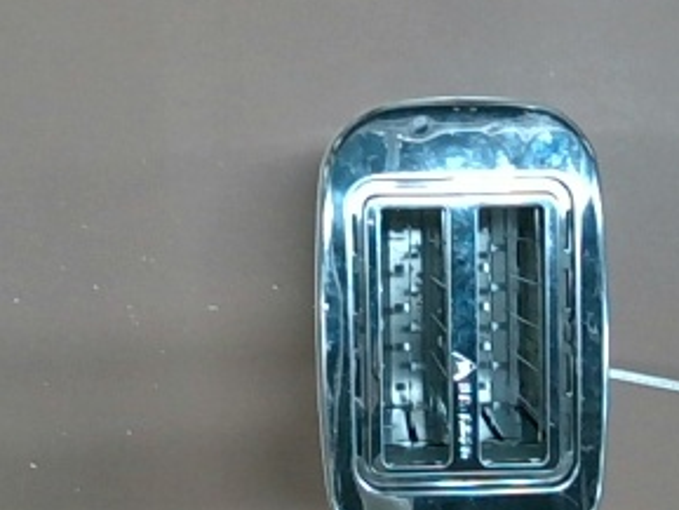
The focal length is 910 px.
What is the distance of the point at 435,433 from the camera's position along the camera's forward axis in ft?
1.647

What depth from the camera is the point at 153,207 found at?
660mm

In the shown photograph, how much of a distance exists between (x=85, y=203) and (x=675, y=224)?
42.6 cm

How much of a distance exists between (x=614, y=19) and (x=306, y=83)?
0.226 meters

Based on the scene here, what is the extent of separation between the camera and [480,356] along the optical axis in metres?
0.506

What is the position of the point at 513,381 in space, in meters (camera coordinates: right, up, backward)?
(0.099, -0.072, -0.515)

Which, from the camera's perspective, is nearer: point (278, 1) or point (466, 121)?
point (466, 121)

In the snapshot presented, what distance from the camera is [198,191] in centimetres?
65.8

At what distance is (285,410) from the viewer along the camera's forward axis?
2.170ft

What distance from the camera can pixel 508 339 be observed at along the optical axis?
20.22 inches

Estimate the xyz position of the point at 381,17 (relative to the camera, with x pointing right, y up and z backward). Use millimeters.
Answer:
(31, 170, -650)

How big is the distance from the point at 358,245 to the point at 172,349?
237 mm

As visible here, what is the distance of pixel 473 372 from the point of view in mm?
481

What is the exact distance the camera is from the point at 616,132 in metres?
0.647

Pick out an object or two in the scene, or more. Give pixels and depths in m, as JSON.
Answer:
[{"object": "toaster", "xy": [461, 332], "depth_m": 0.481}]

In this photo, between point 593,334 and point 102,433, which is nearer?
point 593,334

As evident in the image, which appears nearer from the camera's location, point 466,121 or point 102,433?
point 466,121

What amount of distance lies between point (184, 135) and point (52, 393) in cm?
21.0
